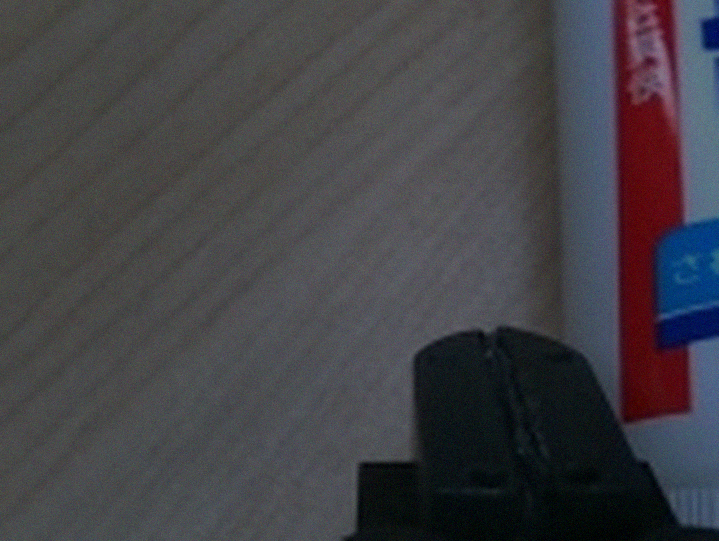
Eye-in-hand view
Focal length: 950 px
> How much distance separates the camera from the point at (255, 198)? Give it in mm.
141 mm
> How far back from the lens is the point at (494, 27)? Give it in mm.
152 mm
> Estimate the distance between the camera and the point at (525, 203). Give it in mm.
140 mm
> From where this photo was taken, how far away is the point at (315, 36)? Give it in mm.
152 mm
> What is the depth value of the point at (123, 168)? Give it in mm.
144 mm
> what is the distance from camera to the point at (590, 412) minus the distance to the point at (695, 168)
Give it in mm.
-26 mm
